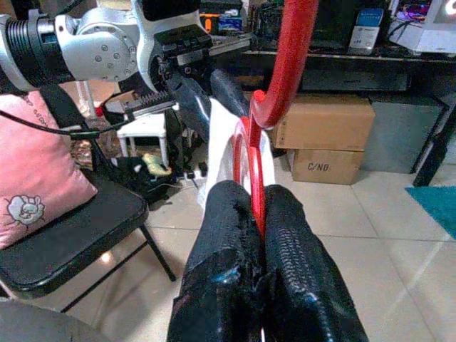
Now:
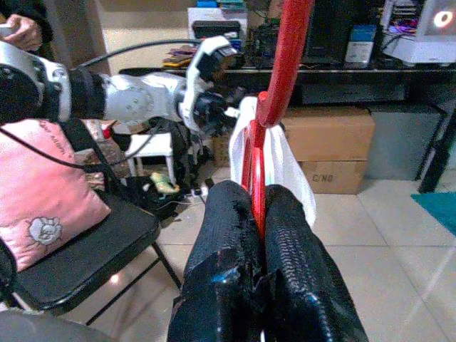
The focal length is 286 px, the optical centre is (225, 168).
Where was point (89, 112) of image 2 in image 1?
moved
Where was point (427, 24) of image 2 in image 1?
[437, 11]
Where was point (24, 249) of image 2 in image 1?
[2, 227]
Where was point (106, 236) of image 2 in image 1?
[91, 217]
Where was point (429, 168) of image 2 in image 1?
[426, 162]
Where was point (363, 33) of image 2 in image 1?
[370, 17]
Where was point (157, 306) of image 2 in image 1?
[145, 289]
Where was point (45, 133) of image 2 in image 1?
[26, 106]
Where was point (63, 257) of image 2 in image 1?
[45, 237]
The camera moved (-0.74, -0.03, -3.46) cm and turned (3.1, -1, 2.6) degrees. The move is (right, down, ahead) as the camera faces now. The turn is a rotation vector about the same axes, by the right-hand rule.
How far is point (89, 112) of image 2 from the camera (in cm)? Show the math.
In image 1: it moved, so can't triangulate
Estimated depth ≈ 35.2 cm
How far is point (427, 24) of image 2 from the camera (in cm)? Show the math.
In image 1: (437, 11)
Lens distortion: small
Without the rotation = (437, 11) rotated by (-3.1, 1, -2.6) degrees = (432, 19)
Disparity in x = 432 - 427 = 5 px, too small to triangulate
Estimated depth ≈ 113.3 cm
